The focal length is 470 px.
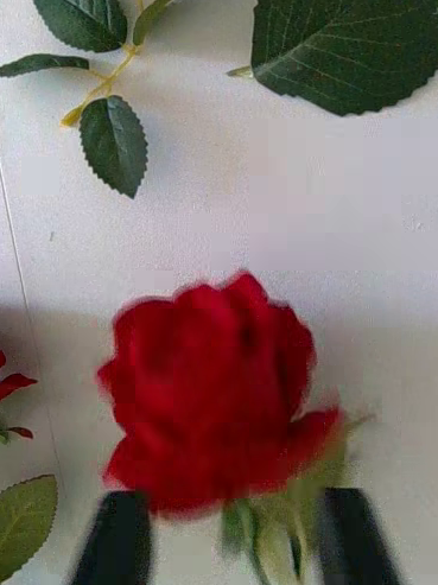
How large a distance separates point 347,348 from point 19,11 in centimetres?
21.8

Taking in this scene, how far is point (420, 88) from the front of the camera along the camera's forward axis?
191mm

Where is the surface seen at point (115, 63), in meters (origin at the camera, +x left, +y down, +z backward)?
(0.047, -0.105, -0.208)

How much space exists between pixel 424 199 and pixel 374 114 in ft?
0.138

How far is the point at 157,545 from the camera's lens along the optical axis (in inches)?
8.97

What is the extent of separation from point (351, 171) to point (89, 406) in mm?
162

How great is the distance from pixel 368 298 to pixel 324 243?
0.100 feet

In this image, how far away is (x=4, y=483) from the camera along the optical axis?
0.237 meters

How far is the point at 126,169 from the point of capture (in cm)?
19.8

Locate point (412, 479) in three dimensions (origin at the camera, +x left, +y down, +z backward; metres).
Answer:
(-0.085, 0.083, -0.207)

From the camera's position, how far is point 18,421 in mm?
233

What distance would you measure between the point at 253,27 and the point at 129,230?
104 millimetres

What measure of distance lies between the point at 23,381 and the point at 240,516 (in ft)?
0.383

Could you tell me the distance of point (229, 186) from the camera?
206 mm

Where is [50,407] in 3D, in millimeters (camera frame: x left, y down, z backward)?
(82, 56, -229)

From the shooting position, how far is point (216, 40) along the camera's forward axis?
0.659 feet

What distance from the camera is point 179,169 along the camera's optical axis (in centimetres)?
20.9

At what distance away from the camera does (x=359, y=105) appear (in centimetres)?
19.3
